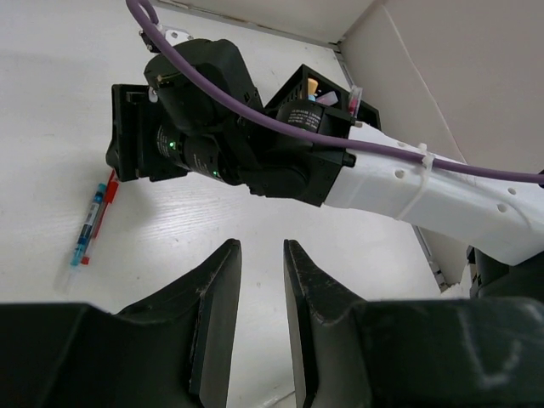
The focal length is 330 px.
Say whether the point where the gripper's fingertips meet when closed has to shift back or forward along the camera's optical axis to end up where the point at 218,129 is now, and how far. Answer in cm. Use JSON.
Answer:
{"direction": "forward", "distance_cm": 11.3}

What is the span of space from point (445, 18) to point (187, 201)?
27.99 inches

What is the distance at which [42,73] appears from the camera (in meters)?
0.444

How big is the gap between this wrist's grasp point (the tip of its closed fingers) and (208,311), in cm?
7.0

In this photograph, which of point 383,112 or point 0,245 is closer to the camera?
point 0,245

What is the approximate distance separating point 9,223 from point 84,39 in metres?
0.306

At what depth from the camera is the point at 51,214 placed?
0.388 meters

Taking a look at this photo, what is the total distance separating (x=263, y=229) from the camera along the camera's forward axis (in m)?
0.552

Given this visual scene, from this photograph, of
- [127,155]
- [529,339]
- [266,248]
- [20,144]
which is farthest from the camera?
[266,248]

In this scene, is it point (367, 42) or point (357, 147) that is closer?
point (357, 147)

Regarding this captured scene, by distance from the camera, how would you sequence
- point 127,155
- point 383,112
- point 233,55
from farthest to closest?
1. point 383,112
2. point 127,155
3. point 233,55

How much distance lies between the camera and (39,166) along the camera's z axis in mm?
401

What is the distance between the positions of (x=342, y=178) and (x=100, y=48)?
465 millimetres

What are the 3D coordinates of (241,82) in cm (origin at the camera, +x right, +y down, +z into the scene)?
(-2.5, -9.8, 25.7)

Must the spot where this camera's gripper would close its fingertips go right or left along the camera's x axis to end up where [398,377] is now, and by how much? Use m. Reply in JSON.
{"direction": "right", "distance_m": 0.017}

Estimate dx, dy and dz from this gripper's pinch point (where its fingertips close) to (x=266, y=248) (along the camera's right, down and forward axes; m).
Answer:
(-0.007, 0.048, 0.391)

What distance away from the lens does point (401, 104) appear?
851mm

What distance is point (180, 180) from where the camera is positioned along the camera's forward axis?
0.500 m

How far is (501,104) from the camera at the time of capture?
0.688m

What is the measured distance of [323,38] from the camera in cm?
90.8

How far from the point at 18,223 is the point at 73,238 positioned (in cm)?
5.7

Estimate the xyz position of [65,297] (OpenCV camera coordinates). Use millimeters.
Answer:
(-232, 98, 366)

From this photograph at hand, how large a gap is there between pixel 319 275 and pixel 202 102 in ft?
0.628

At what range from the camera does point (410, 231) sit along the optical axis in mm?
785

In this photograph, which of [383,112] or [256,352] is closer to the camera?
[256,352]

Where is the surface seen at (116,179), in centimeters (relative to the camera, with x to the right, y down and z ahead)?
(-21.2, -3.9, 44.2)

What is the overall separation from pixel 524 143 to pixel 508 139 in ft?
0.097
